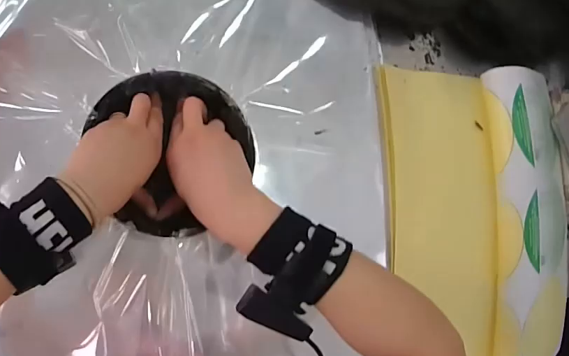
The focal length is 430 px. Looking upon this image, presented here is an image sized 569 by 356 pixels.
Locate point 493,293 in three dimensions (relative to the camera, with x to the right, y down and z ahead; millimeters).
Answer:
(336, 180, 597)

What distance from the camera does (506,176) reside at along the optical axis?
0.595 m

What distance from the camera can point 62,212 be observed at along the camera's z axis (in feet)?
0.985

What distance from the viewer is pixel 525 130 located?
0.589 m

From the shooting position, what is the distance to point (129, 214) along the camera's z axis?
39.5cm

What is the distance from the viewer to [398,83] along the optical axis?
57.2 centimetres

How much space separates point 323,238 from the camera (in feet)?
1.198

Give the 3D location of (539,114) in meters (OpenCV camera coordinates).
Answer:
(0.428, -0.088, 0.607)

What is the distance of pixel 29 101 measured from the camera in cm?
38.0

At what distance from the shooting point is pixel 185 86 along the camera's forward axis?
439 mm

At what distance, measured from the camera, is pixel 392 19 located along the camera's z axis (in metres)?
0.567
